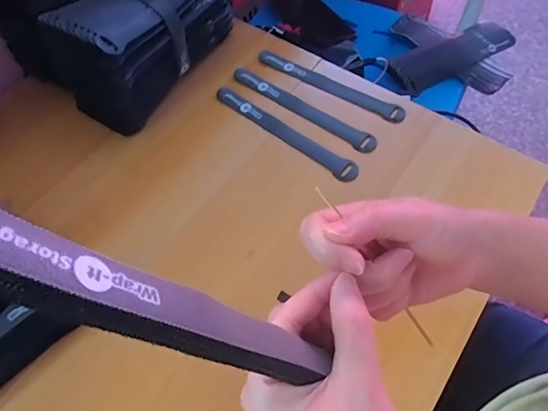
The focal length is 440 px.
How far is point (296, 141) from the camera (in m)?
0.496
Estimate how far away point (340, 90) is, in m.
0.533
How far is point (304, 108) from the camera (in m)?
0.512
